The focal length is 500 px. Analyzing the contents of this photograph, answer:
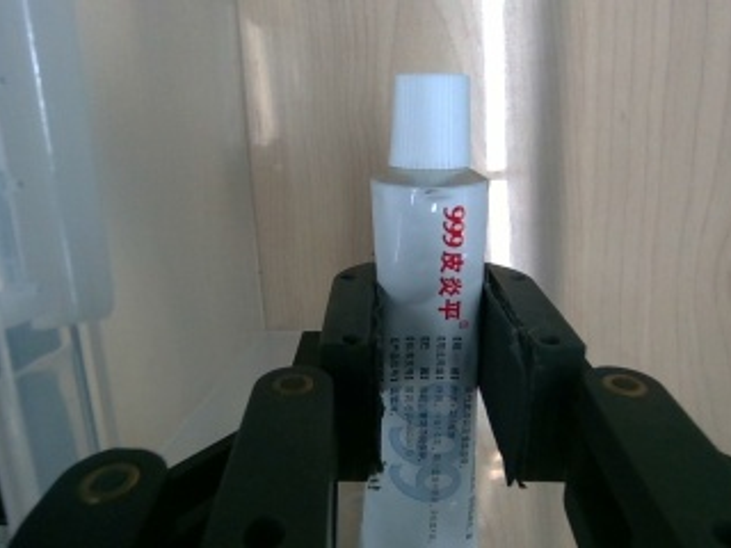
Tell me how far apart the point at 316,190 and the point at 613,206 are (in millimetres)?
94

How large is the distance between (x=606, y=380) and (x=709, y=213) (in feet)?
0.375

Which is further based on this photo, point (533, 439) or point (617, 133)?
point (617, 133)

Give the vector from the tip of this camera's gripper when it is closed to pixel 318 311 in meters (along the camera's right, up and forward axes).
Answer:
(-0.028, -0.006, 0.051)

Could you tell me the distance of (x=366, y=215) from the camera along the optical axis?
0.157m

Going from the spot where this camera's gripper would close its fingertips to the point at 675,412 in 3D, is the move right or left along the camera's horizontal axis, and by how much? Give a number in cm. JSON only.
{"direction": "right", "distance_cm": 2.8}

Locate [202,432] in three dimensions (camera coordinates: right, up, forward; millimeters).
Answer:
(-56, -54, 172)

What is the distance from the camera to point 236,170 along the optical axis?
0.511 feet

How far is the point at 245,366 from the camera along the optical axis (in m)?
0.167

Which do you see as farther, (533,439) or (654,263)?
(654,263)

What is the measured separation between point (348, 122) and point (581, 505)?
0.392ft

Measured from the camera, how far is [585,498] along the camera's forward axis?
7.0 centimetres

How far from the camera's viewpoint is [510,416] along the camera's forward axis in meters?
0.082

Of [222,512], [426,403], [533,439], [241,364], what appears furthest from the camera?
[241,364]

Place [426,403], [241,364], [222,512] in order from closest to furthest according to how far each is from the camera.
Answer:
[222,512] < [426,403] < [241,364]

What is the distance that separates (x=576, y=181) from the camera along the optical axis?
152mm

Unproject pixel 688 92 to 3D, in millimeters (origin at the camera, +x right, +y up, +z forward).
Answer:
(99, 55, 146)

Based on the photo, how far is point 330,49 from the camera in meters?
0.148

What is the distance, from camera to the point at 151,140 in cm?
15.5

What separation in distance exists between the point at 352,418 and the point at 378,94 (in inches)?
4.12

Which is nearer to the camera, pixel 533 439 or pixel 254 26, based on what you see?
pixel 533 439

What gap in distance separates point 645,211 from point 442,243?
99mm

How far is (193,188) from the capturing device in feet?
0.516

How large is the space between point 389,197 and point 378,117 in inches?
2.71

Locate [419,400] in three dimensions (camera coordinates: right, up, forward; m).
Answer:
(0.011, -0.025, 0.099)

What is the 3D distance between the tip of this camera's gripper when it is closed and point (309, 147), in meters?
0.069

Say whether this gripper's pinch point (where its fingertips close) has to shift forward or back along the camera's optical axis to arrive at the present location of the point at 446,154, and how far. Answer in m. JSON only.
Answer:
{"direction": "back", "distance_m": 0.020}
